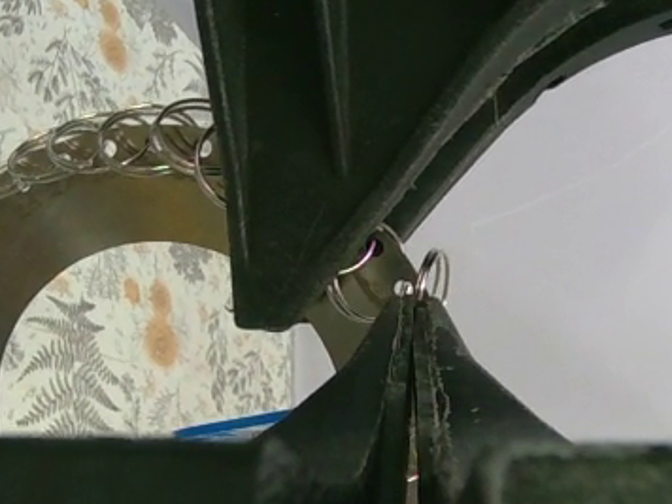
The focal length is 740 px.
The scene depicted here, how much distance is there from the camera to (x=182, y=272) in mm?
734

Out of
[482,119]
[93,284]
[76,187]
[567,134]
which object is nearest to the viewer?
[482,119]

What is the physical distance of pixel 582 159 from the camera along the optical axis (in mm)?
867

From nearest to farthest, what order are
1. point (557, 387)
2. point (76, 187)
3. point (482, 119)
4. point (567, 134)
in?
point (482, 119) < point (76, 187) < point (557, 387) < point (567, 134)

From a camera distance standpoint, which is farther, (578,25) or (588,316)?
(588,316)

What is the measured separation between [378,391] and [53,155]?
0.119 metres

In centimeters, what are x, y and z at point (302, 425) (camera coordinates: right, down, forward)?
(-0.3, 2.0, 8.6)

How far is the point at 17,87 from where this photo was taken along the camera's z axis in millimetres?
595

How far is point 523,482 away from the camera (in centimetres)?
3.3

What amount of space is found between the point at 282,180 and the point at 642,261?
2.379ft

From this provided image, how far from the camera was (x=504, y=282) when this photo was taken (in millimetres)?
846

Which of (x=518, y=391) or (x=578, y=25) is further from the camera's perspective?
(x=518, y=391)

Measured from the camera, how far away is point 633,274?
78.2cm

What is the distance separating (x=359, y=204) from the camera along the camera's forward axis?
0.468 feet

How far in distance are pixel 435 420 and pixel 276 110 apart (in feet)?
0.263

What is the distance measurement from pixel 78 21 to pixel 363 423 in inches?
26.63

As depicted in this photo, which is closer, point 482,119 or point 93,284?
point 482,119

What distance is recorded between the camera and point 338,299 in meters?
0.163

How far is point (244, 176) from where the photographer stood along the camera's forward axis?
0.150 m

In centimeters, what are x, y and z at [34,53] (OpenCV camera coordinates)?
(-24.2, -16.1, 61.9)

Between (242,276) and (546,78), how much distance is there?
7.8 cm

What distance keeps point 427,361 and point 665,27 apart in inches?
4.11

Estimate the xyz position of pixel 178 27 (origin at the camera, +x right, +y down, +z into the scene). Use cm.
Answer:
(-17.5, -25.2, 84.1)
